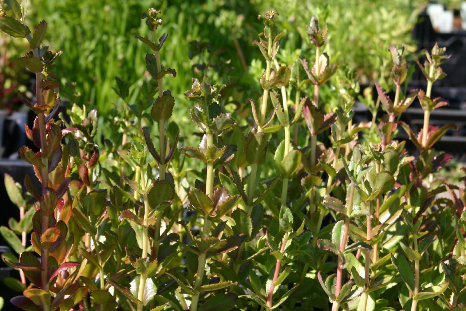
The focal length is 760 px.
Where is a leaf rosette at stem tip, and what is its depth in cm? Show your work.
Pixel: (398, 64)
Edges: (396, 46), (399, 85)
Size in the image = sqrt((399 - 396)^2 + (85 - 46)^2) = 39 px
Actual size ≈ 4.6 cm
Depth = focal length * actual size / size in the image = 760 * 4.6 / 39 = 89.6 cm
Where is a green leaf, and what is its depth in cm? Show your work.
Pixel: (219, 302)
Edges: (197, 308), (237, 298)
Size in the image = sqrt((237 - 197)^2 + (308 - 298)^2) = 41 px
Actual size ≈ 4.0 cm
Depth = focal length * actual size / size in the image = 760 * 4.0 / 41 = 74.1 cm
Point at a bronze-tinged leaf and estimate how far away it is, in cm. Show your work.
Pixel: (312, 117)
Edges: (307, 99), (317, 134)
Size in the image = sqrt((317 - 307)^2 + (134 - 99)^2) = 36 px
Actual size ≈ 4.0 cm
Depth = focal length * actual size / size in the image = 760 * 4.0 / 36 = 84.4 cm
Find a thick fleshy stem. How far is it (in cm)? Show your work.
Pixel: (161, 150)
Edges: (156, 29), (157, 257)
Size in the image = sqrt((157 - 156)^2 + (257 - 29)^2) = 228 px
Actual size ≈ 22.1 cm
Depth = focal length * actual size / size in the image = 760 * 22.1 / 228 = 73.7 cm
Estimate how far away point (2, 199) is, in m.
1.208
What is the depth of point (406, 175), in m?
0.930
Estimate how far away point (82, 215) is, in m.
0.751
